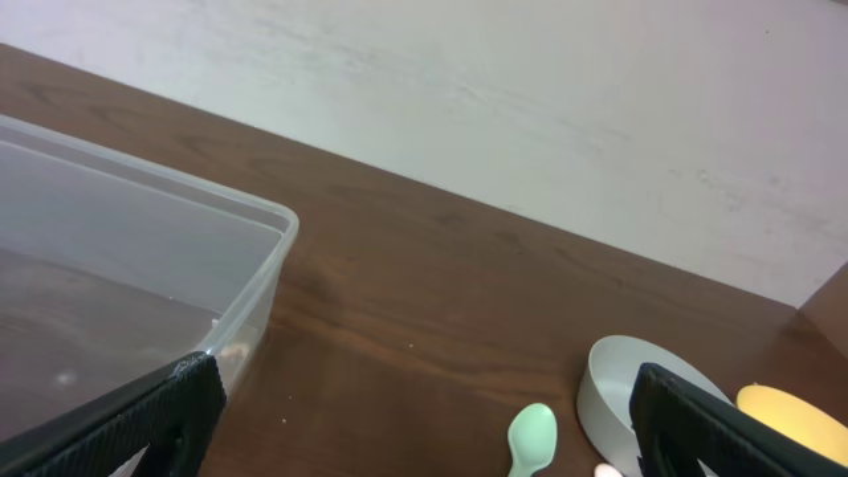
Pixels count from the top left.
how much do we shift the wrist sideways to center the fingers on the container @ (142,251)
(a) right: 19.2 centimeters
(b) left: 19.2 centimeters
(b) left: 19.2 centimeters

How far forward, along the gripper's axis, is the container @ (142,251) from the tips of the jaws?
(a) 9.4 centimeters
(b) 4.6 centimeters
(c) 18.9 centimeters
(c) 18.9 centimeters

